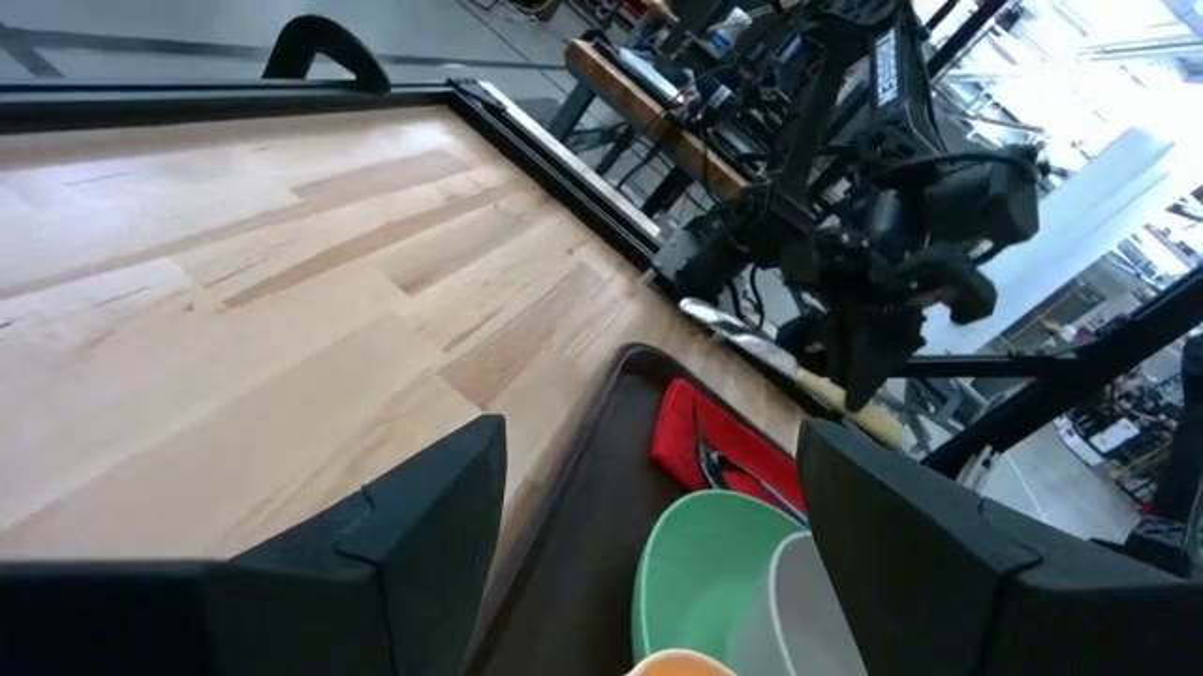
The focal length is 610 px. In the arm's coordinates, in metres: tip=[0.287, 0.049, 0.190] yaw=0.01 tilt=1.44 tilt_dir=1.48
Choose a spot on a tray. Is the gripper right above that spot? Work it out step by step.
Tray: pixel (553, 629)
Spot straight below the gripper: below the picture
Gap right in the picture ≈ 0.087 m
Gap up in the picture ≈ 0.107 m
Picture right, in the arm's axes = (cos(yaw), sin(yaw)) = (cos(0.01), sin(0.01)) = (1.000, 0.010)
Picture up, in the arm's axes = (-sin(yaw), cos(yaw)) = (-0.010, 1.000)
Move = gap right * picture right + gap up * picture up = 0.087 * (1.000, 0.010) + 0.107 * (-0.010, 1.000) = (0.086, 0.108) m
Goal = tip + move = (0.287, 0.049) + (0.086, 0.108) = (0.373, 0.157) m
Distance to move = sqrt(0.086^2 + 0.108^2) = 0.138 m
Lined up (within 0.02 m)? 0.138 >= 0.02, so no
